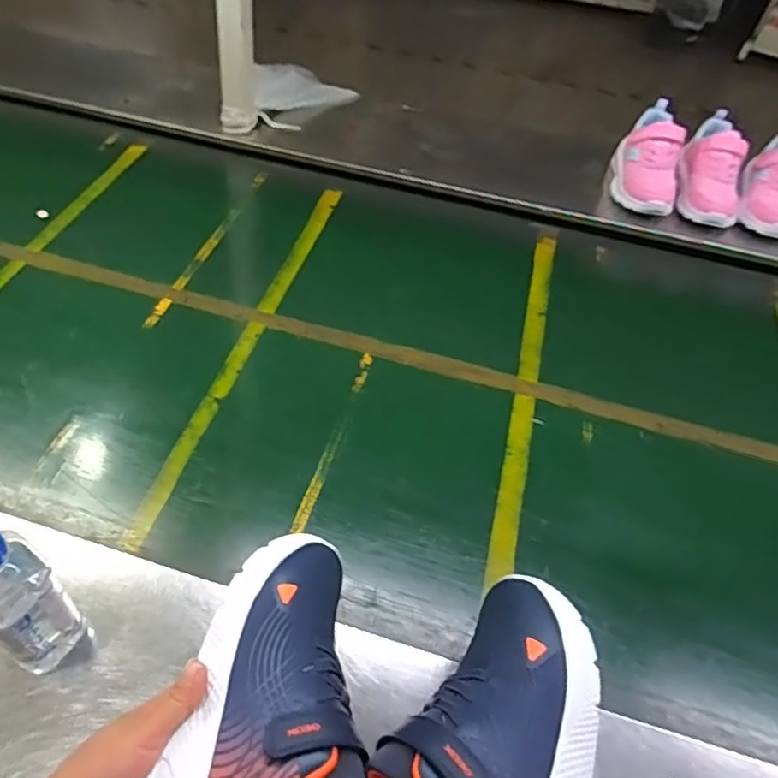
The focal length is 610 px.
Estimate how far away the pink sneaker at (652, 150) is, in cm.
97.6
